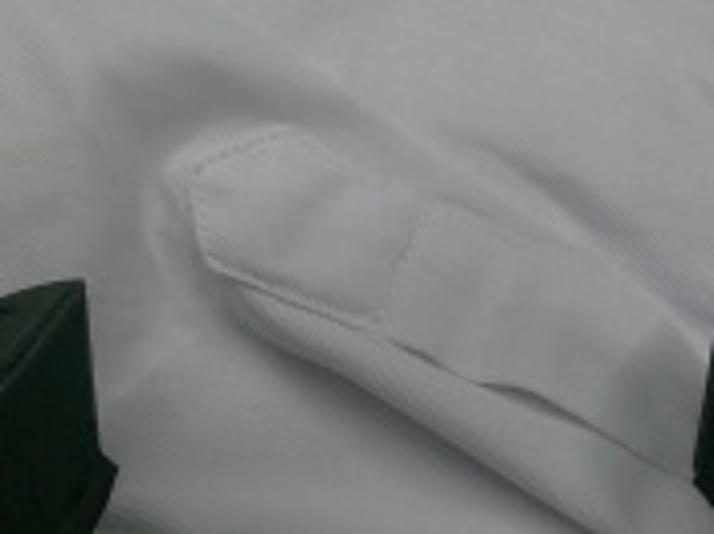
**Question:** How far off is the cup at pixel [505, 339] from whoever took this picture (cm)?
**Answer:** Not in frame.

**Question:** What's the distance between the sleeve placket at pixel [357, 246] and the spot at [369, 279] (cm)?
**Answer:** 0.4 centimetres.

